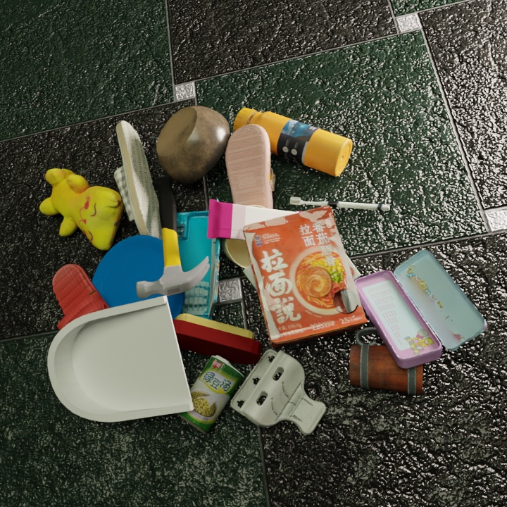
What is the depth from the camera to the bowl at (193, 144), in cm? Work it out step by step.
Opposite edges: (193, 106), (193, 183)
Physical span across the view ≈ 15.5 cm
Apparent span = 183 - 106 = 77 px
Focal length ≈ 650 px
Distance = focal length * physical span / apparent span = 650 * 15.5 / 77 = 130.8 cm
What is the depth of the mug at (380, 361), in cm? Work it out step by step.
Opposite edges: (349, 367), (423, 367)
Physical span across the view ≈ 12.2 cm
Apparent span = 423 - 349 = 74 px
Distance = focal length * physical span / apparent span = 650 * 12.2 / 74 = 107.2 cm
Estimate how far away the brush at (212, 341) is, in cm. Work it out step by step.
Opposite edges: (174, 327), (261, 350)
Physical span across the view ≈ 15.5 cm
Apparent span = sqrt((261 - 174)^2 + (350 - 327)^2) = 90 px
Distance = focal length * physical span / apparent span = 650 * 15.5 / 90 = 111.9 cm
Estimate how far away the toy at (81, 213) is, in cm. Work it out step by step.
Opposite edges: (40, 202), (117, 229)
Physical span across the view ≈ 16.6 cm
Apparent span = sqrt((117 - 40)^2 + (229 - 202)^2) = 82 px
Distance = focal length * physical span / apparent span = 650 * 16.6 / 82 = 131.6 cm
